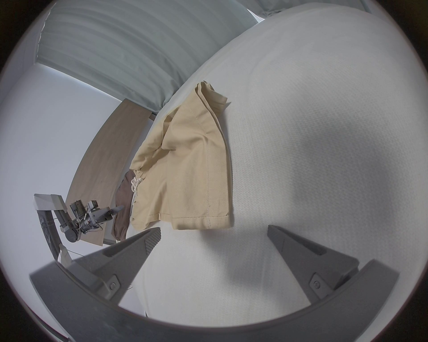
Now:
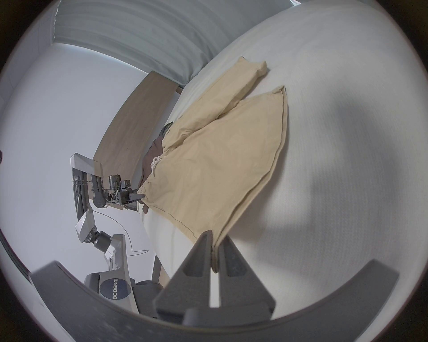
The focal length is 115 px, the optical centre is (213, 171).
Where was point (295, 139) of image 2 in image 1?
[239, 196]
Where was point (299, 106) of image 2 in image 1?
[247, 148]
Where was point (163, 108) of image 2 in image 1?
[137, 137]
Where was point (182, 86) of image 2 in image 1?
[155, 113]
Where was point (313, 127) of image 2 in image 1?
[261, 179]
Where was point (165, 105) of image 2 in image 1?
[139, 133]
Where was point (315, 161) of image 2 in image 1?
[261, 229]
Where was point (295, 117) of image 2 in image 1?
[242, 164]
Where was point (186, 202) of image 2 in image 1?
hidden
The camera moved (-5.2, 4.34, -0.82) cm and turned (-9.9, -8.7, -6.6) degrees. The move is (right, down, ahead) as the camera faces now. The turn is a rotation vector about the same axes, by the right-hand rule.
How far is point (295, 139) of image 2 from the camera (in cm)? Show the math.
Match in image 1: (239, 196)
Lens distortion: too large to triangulate
Depth by eye ≈ 10.8 cm
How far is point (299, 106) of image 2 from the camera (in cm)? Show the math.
Match in image 1: (247, 148)
Lens distortion: too large to triangulate
Depth by eye ≈ 11.0 cm
